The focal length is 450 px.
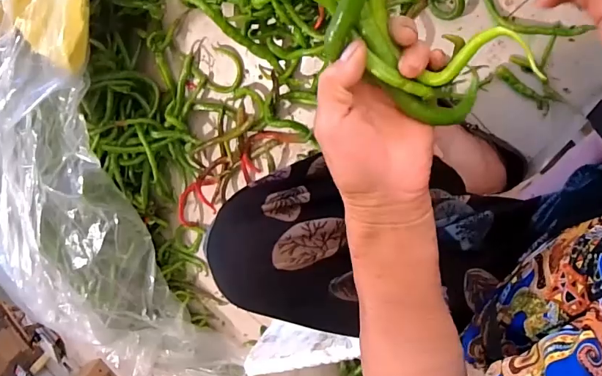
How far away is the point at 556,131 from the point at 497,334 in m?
0.350

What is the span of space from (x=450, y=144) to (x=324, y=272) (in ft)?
0.985

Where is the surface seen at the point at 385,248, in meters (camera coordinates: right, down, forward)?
(0.056, 0.042, 0.302)

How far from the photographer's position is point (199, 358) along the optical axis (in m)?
1.234

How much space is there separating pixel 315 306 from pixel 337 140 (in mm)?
156

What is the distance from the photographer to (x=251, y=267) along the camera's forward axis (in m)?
0.369

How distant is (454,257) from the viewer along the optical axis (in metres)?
0.417

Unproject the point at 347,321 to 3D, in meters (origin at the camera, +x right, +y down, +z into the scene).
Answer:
(0.034, 0.113, 0.369)

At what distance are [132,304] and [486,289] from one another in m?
0.954

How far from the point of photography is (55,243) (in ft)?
3.106

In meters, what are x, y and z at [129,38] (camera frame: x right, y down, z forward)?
(-0.352, -0.272, 0.803)

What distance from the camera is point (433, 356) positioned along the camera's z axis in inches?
12.44

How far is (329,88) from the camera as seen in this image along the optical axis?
0.270 m

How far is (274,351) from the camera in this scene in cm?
78.7

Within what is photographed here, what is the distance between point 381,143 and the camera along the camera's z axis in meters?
0.286

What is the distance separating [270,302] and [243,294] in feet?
0.076

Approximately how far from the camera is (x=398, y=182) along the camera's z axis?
0.957 feet
